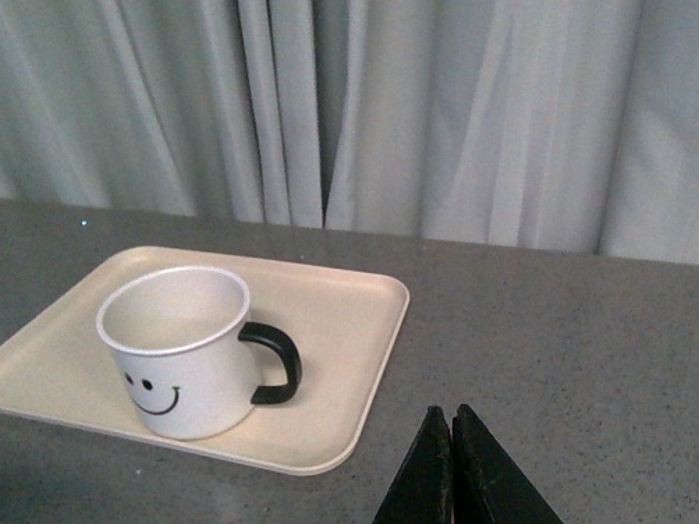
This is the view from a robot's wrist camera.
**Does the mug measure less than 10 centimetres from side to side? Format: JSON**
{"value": true}

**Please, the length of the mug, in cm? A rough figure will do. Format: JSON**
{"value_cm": 12}

